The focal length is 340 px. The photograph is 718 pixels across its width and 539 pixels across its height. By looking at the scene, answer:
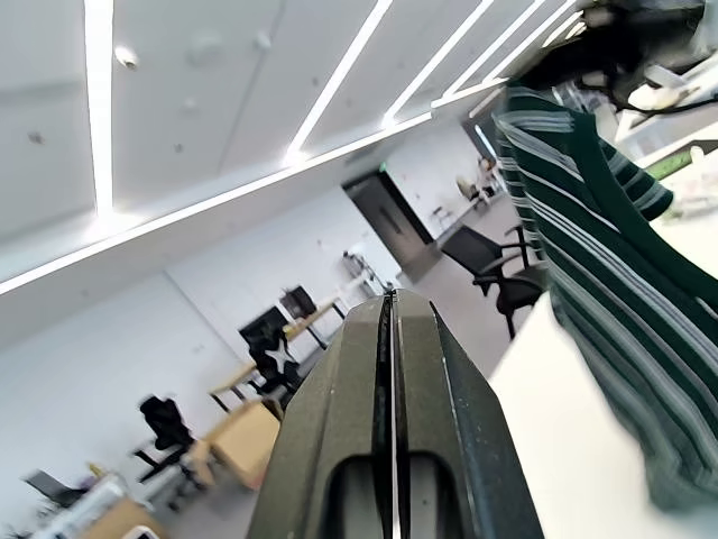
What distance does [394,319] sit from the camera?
7.8 centimetres

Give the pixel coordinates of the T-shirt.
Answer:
(595, 292)

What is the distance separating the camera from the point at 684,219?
0.761 m

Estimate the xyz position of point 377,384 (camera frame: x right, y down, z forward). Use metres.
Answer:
(0.001, 0.018, 0.063)

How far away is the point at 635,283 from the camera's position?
22.1 cm

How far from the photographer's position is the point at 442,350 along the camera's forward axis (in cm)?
6.8

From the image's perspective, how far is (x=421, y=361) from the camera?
0.065m

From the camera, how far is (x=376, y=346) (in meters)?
0.071

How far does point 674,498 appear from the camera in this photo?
0.995 feet

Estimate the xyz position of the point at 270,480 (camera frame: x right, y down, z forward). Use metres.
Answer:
(-0.017, 0.031, 0.056)

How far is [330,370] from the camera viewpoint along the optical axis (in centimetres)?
6.8
